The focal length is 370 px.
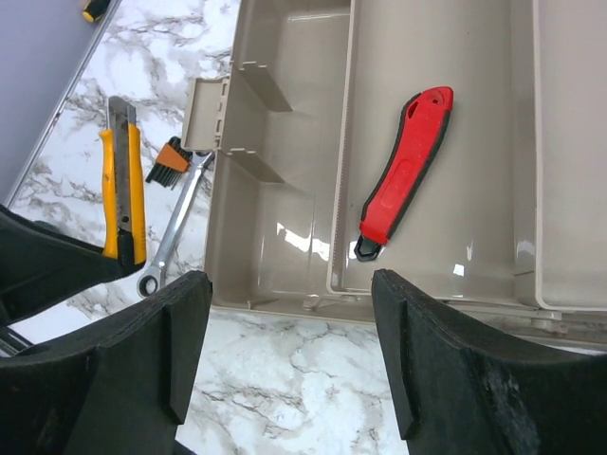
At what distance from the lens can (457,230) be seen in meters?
0.29

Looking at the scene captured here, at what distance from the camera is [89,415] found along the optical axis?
0.07 meters

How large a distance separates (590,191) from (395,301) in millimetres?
198

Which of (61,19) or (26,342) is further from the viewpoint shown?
(61,19)

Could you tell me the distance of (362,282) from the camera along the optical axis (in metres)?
0.31

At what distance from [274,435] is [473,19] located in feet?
1.56

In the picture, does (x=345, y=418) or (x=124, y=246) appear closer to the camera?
(x=124, y=246)

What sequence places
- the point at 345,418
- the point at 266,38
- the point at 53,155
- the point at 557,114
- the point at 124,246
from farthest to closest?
the point at 53,155
the point at 266,38
the point at 345,418
the point at 124,246
the point at 557,114

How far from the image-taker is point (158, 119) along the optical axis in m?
0.55

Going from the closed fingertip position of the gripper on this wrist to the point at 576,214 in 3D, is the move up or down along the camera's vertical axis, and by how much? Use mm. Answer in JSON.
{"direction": "up", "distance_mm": 29}

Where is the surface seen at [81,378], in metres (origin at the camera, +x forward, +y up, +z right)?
(0.063, -0.026, -0.039)

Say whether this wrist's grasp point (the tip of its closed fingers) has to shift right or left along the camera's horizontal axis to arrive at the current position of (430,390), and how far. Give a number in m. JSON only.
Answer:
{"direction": "right", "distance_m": 0.034}

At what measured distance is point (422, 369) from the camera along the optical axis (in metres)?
0.09

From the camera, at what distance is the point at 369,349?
425 mm

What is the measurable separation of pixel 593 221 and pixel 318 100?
358mm

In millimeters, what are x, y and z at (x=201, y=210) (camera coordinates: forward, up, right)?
(505, 25, -142)

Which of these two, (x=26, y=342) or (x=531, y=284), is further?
(x=26, y=342)

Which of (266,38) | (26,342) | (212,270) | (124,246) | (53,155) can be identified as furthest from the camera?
(53,155)

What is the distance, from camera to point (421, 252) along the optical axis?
30.2 cm

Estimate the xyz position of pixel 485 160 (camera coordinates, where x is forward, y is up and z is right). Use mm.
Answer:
(299, 56, 145)

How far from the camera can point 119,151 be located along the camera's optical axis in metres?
0.28

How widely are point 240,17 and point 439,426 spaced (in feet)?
1.50

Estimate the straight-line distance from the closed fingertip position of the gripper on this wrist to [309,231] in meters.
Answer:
0.32

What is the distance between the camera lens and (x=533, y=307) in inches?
8.41

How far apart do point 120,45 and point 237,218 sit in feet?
1.30

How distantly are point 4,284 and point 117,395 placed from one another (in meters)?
0.23

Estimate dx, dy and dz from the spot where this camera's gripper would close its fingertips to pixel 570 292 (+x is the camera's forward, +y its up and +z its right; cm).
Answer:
(7.0, -1.8, 16.3)
